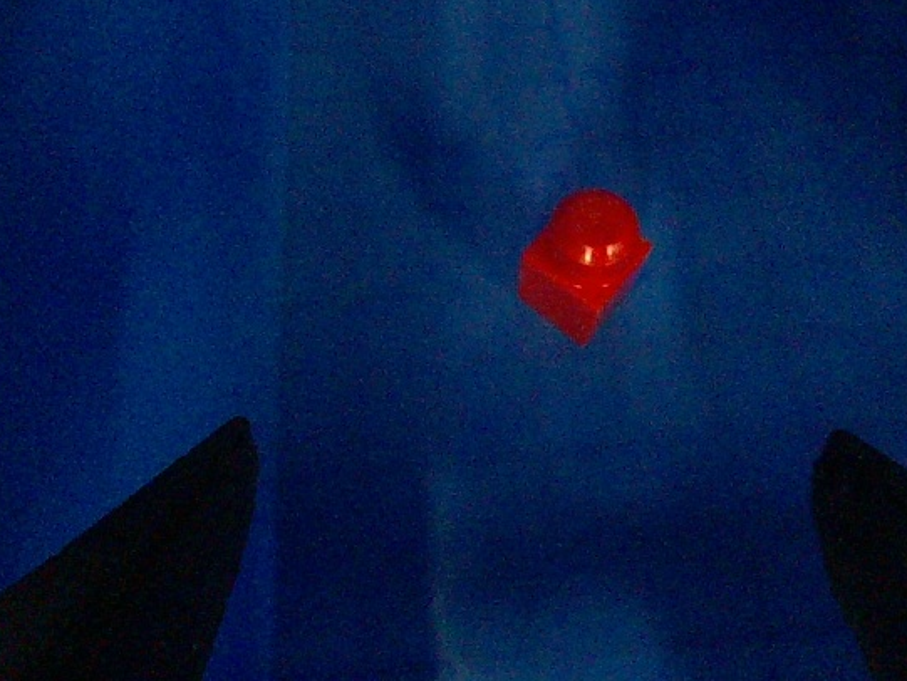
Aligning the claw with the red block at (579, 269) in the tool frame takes 2.3cm right and 3.2cm down.
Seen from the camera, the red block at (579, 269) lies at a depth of 21.6cm.
